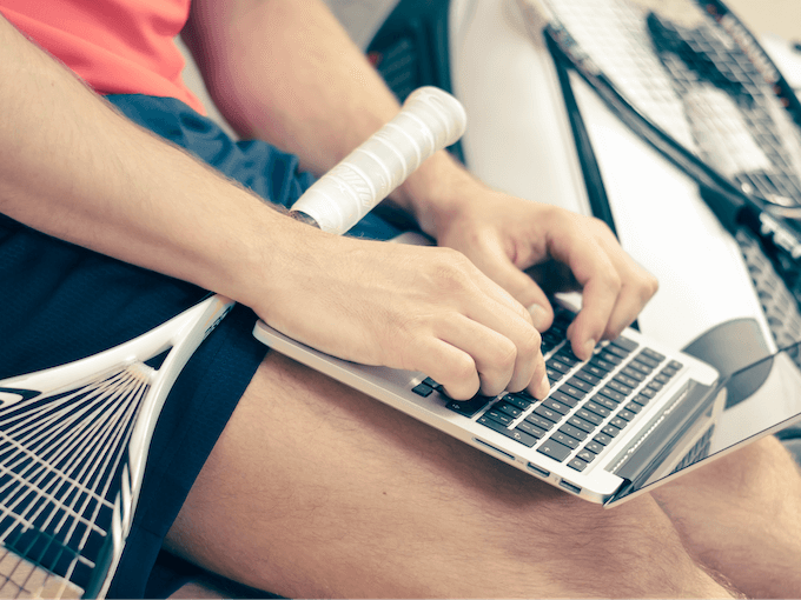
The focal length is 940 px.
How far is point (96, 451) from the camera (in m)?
0.498
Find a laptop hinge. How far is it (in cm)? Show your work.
Position in the image: (666, 434)
Endpoints: (627, 480), (708, 385)
Apparent size = √((708 - 627)² + (480 - 385)²) = 125 px
Actual size ≈ 8.0 cm
Distance = focal length · actual size / apparent size = 940 · 8.0 / 125 = 60.2 cm
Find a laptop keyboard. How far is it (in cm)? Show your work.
Position in the image: (575, 397)
Endpoints: (418, 394), (681, 366)
Apparent size = √((681 - 418)² + (394 - 366)²) = 264 px
Actual size ≈ 16.9 cm
Distance = focal length · actual size / apparent size = 940 · 16.9 / 264 = 60.2 cm
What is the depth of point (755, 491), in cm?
69.6
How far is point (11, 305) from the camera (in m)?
0.575
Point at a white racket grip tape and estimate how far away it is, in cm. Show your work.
Position in the image: (383, 159)
Endpoints: (312, 218), (456, 99)
Apparent size = √((456 - 312)² + (218 - 99)²) = 187 px
Actual size ≈ 13.5 cm
Distance = focal length · actual size / apparent size = 940 · 13.5 / 187 = 67.9 cm
